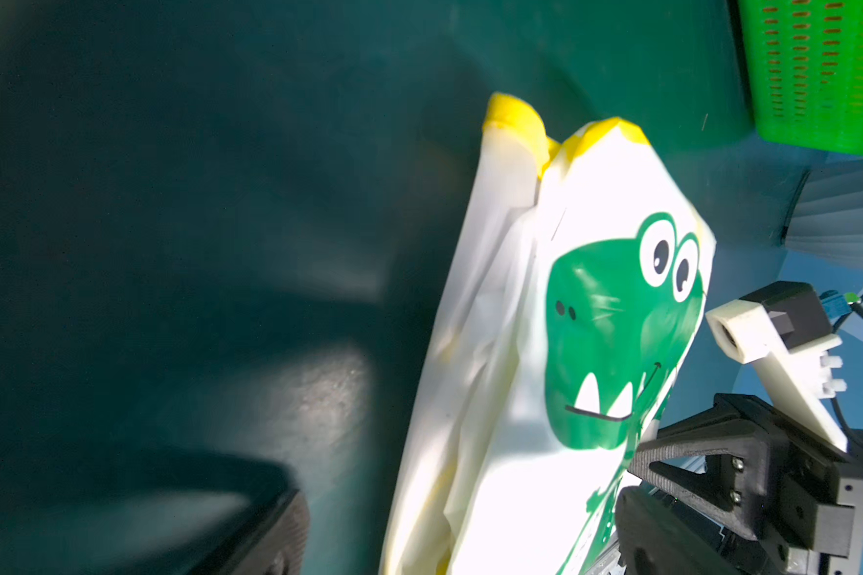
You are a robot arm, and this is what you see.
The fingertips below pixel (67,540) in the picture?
no
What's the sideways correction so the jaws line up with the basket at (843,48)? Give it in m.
right 0.178
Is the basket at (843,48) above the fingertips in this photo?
yes
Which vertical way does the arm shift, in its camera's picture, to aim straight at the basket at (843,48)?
up
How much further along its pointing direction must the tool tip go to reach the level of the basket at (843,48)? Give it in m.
0.124
